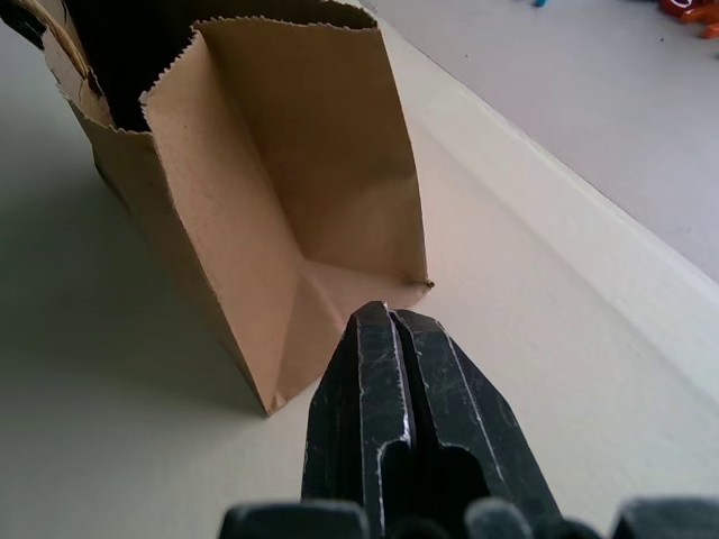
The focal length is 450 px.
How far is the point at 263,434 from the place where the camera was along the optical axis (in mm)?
186

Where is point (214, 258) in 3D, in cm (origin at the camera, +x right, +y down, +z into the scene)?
(-4.3, -0.4, 13.6)

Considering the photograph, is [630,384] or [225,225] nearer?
[225,225]

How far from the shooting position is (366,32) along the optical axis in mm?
124

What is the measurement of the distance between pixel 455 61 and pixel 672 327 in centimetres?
24.4

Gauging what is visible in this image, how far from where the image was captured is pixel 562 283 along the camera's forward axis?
8.92 inches

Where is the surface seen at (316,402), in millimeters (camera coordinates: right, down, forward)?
(-6, 20, 68)

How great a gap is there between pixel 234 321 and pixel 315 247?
7.0cm

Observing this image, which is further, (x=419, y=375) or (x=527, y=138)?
(x=527, y=138)

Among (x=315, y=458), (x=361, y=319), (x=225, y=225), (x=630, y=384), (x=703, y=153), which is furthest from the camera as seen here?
(x=703, y=153)

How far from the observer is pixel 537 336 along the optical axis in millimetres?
210

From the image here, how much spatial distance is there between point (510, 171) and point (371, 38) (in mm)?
175

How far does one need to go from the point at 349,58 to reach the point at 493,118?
20.1 centimetres

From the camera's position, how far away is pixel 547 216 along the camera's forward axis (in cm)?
25.3

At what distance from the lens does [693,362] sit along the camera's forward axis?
0.660 feet

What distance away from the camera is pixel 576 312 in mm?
217

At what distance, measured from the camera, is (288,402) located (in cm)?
19.4

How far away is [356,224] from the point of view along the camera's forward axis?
7.81 inches

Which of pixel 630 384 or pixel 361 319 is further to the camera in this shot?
pixel 630 384

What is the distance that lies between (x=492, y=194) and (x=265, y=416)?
177 mm

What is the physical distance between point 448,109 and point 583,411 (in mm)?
213

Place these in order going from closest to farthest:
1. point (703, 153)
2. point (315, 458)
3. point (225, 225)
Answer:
point (315, 458) → point (225, 225) → point (703, 153)

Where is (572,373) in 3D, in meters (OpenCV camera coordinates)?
(0.100, 0.047, 0.200)
